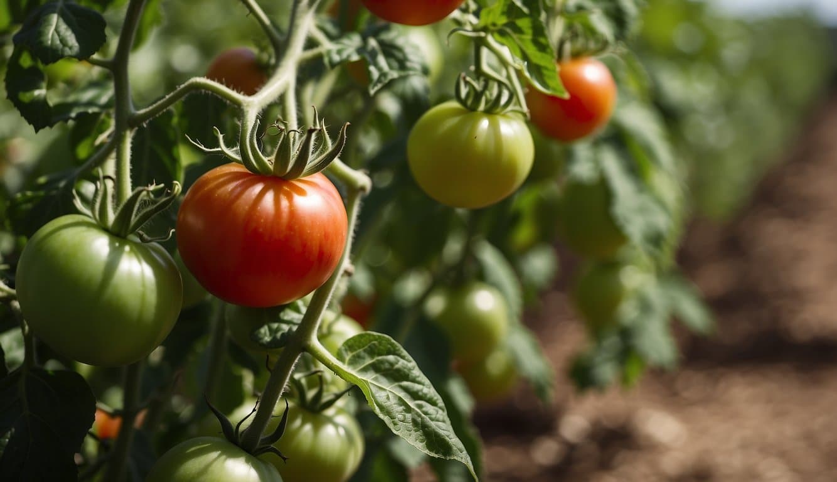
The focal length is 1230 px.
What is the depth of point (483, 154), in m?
0.60
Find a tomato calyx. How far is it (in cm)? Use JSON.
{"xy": [286, 152], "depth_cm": 51.6}
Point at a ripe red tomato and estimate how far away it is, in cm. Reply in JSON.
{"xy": [260, 235], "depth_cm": 50.8}
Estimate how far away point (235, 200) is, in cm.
50.6
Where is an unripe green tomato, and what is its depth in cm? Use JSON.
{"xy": [96, 291], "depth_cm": 50.0}
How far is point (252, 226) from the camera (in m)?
0.51
